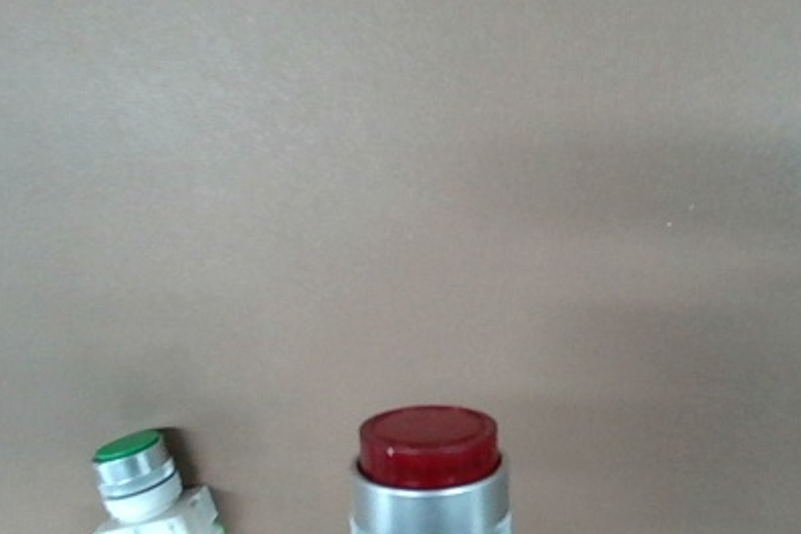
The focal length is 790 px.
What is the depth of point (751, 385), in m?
0.30
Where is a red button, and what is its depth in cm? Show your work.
Position in the image: (429, 446)
Edge pixels: (361, 448), (496, 448)
Span in the image = 496 − 361 = 135 px
True span ≈ 2.2 cm
Depth = focal length × true span / span in the image = 790 × 2.2 / 135 = 12.9 cm
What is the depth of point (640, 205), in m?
0.28
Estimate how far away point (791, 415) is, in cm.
30.8
